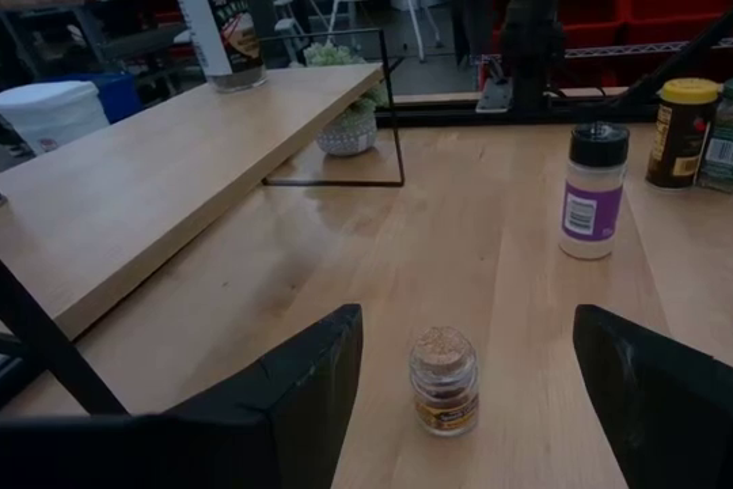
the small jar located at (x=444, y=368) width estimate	3.8cm
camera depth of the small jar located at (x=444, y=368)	23.8cm
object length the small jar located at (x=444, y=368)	6.4cm
